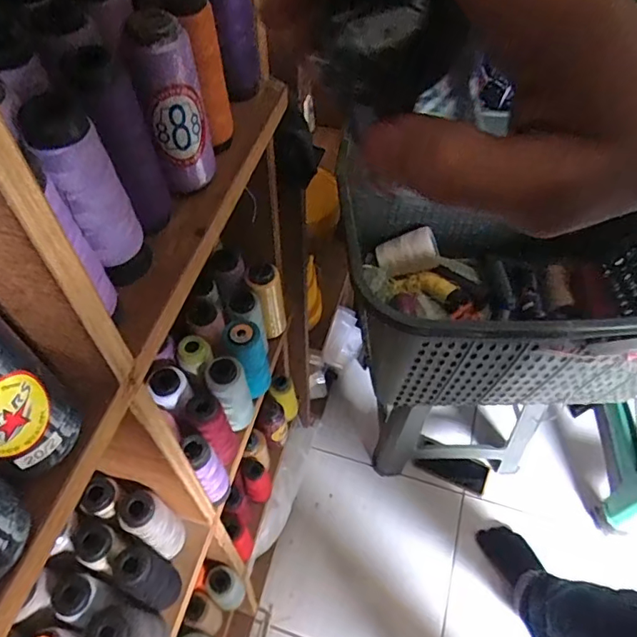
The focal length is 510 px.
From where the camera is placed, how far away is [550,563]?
122.0cm

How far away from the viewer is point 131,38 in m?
0.296

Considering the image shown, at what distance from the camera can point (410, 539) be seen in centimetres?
117.9

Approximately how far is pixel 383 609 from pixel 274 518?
0.341m

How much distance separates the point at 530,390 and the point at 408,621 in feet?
2.114

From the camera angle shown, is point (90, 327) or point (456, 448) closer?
point (90, 327)

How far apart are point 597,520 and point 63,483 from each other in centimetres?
127.3

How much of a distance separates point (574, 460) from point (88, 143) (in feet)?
4.353

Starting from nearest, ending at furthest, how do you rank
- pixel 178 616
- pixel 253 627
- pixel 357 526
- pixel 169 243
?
pixel 169 243
pixel 178 616
pixel 253 627
pixel 357 526

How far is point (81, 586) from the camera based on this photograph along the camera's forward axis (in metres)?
0.421

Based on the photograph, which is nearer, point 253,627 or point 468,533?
point 253,627

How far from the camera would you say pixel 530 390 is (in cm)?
74.9

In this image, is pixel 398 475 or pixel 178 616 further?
pixel 398 475

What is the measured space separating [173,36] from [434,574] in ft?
3.831

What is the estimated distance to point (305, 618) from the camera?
107.2 cm

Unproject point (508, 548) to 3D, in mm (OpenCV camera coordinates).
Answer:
(435, 528, 1187)

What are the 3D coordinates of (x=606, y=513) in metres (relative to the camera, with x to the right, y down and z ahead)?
(0.633, 0.431, 1.150)

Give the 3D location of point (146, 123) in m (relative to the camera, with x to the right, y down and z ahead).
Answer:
(-0.111, -0.125, 0.329)

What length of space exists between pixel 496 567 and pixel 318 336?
665 mm

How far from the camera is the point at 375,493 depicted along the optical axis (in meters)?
1.223

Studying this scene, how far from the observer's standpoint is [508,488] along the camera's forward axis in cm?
124.2

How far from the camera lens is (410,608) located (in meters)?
1.105

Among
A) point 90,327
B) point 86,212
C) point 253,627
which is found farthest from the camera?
point 253,627
